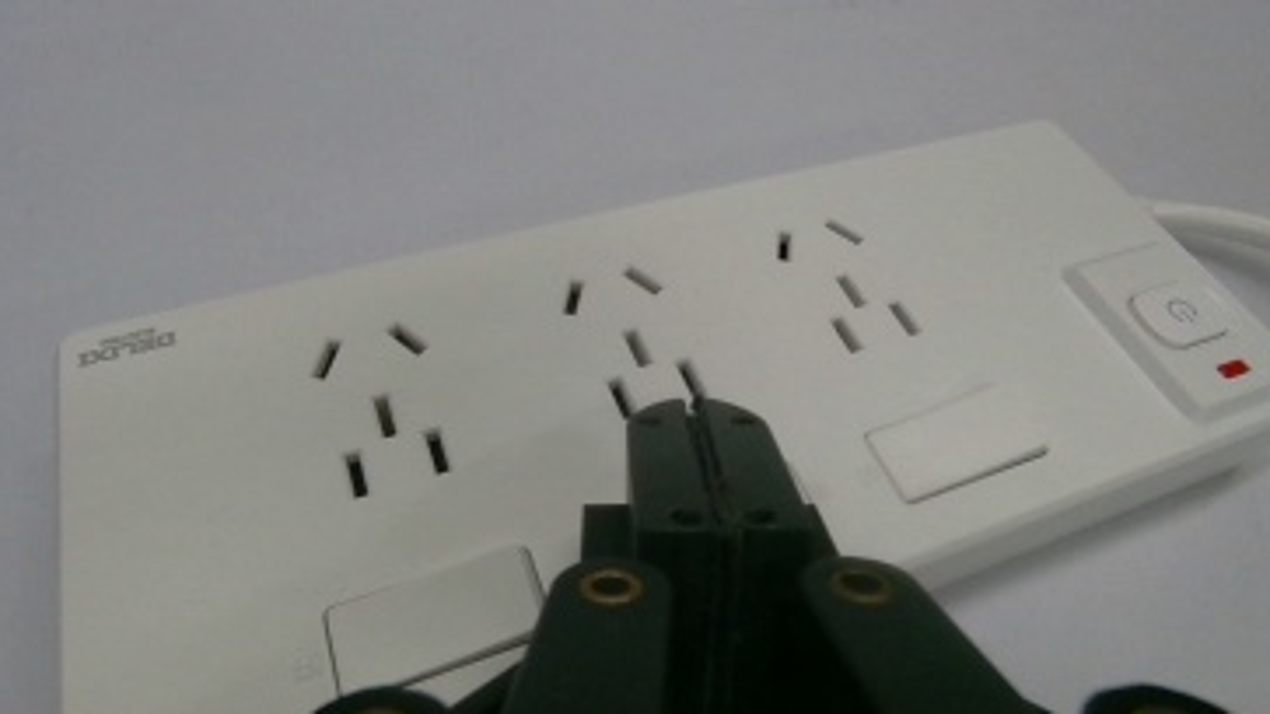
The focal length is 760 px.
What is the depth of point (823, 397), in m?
0.131
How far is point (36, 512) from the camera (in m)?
0.137
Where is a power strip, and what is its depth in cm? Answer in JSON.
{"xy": [341, 435], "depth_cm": 12.1}
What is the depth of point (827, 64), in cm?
22.7
